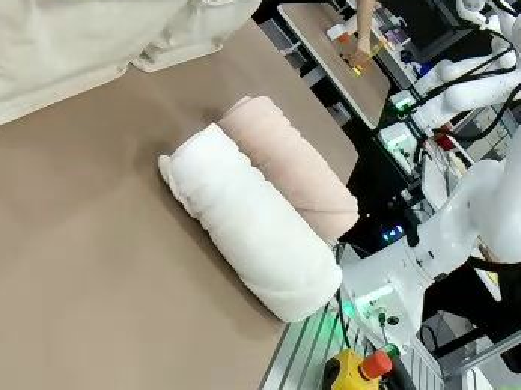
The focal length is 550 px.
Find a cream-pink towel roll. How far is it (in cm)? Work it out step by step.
Location: (276, 148)
Edges: (237, 104), (350, 228)
Apparent size = √((350 - 237)² + (228 - 104)²) = 168 px
Physical size ≈ 20.9 cm
Depth = focal length · physical size / apparent size = 550 · 20.9 / 168 = 68.4 cm
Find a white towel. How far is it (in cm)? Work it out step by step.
Location: (276, 253)
Edges: (181, 146), (322, 305)
Apparent size = √((322 - 181)² + (305 - 146)²) = 213 px
Physical size ≈ 20.2 cm
Depth = focal length · physical size / apparent size = 550 · 20.2 / 213 = 52.2 cm
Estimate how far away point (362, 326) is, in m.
1.002
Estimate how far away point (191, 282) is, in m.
0.475
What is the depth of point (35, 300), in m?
0.323
